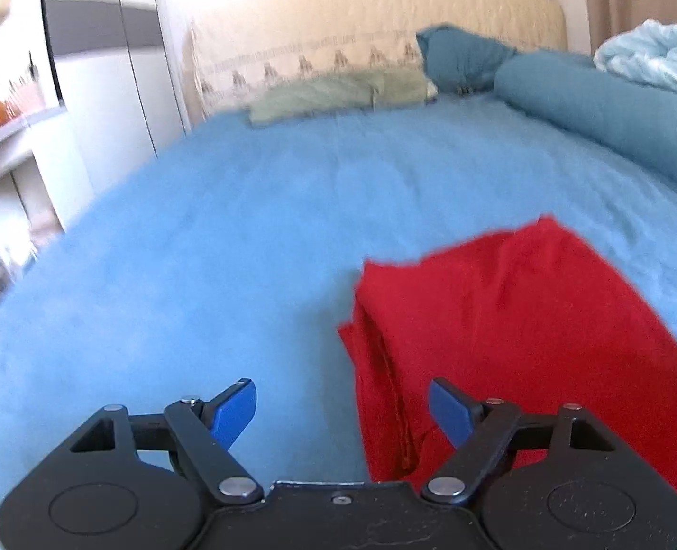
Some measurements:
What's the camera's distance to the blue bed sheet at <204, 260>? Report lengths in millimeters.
373 mm

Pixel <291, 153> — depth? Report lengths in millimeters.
696 mm

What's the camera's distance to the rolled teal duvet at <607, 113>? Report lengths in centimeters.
52.9 cm

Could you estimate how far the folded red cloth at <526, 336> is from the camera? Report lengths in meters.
0.204 m

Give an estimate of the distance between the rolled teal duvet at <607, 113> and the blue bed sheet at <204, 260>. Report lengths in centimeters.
80.6 cm

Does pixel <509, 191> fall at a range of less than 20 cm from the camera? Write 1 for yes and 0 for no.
0

